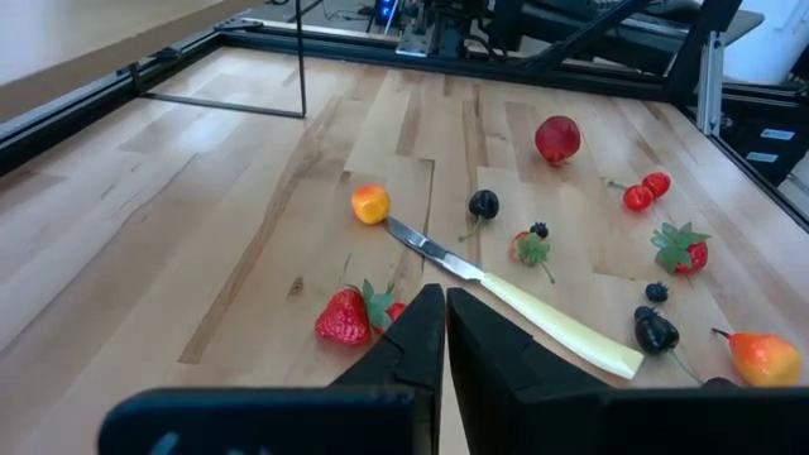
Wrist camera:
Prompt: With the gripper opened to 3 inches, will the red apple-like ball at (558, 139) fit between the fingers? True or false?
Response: True.

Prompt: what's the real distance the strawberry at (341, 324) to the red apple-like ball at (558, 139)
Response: Approximately 0.312 metres.

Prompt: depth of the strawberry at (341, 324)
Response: 0.235 metres, roughly.

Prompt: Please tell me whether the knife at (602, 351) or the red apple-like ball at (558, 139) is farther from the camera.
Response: The red apple-like ball is more distant.

